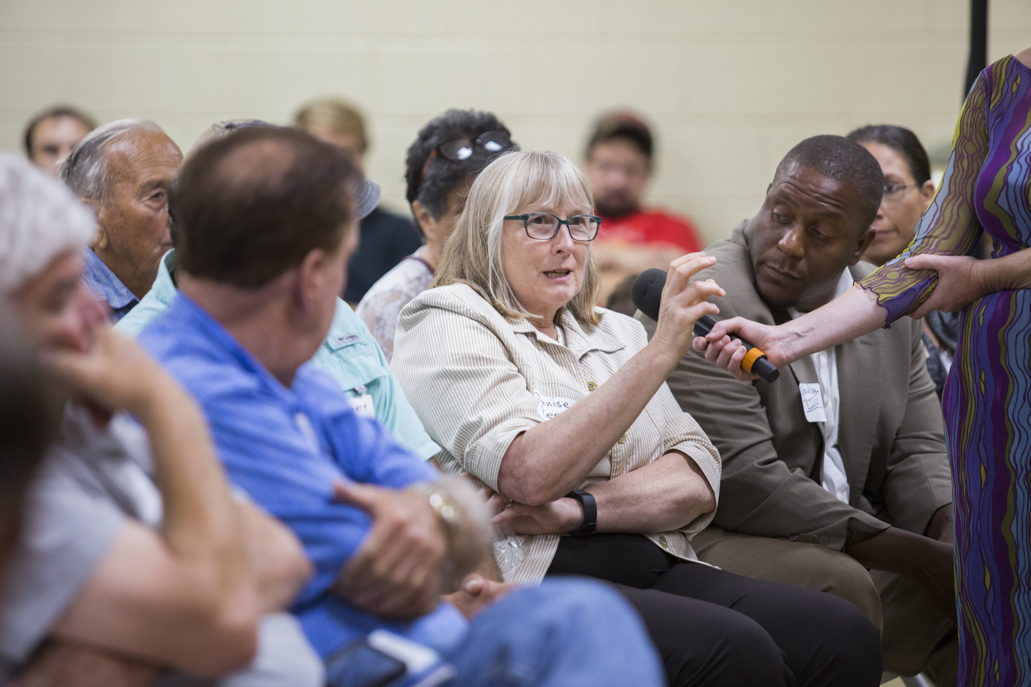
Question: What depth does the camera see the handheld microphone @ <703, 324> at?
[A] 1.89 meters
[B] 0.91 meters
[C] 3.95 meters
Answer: A

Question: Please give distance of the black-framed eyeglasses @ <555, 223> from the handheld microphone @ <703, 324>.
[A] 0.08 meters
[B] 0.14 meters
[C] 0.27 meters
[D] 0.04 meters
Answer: C

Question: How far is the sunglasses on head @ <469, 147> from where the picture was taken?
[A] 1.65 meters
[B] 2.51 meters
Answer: B

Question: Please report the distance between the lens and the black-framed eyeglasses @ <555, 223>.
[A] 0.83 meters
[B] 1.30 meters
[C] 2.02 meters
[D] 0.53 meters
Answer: C

